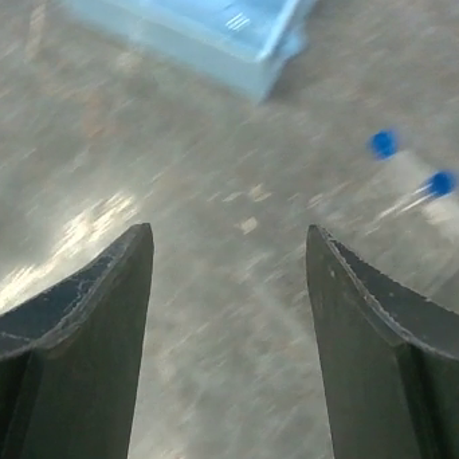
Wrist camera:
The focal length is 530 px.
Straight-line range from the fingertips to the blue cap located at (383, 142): 25.6 centimeters.
